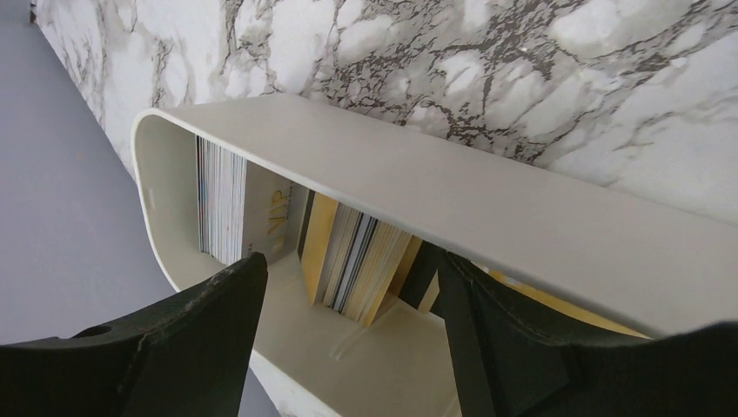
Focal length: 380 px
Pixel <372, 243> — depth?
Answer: 17.1 centimetres.
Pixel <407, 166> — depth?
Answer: 13.5 centimetres.
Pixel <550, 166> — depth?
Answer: 14.8 centimetres.
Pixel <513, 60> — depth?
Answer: 14.2 centimetres.
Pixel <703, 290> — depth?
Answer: 9.1 centimetres.
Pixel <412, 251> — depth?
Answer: 18.7 centimetres.
